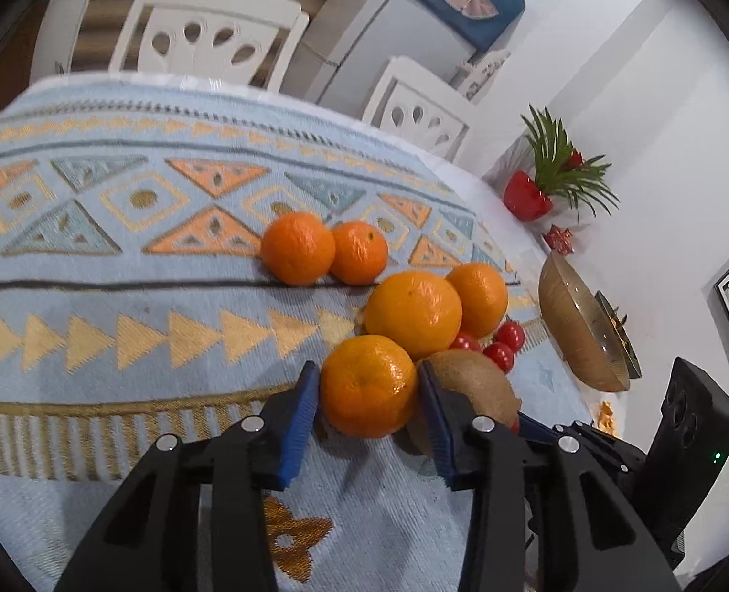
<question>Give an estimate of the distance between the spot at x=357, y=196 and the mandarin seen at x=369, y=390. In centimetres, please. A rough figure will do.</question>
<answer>21 cm</answer>
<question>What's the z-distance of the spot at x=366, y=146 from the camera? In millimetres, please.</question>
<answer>400 mm</answer>
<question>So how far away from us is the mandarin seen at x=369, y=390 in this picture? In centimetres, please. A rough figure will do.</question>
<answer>11 cm</answer>
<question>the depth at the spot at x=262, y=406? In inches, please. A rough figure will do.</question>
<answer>5 in</answer>
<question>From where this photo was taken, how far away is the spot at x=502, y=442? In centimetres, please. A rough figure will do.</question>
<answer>7 cm</answer>
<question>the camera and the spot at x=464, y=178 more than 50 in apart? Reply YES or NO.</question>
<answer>NO</answer>
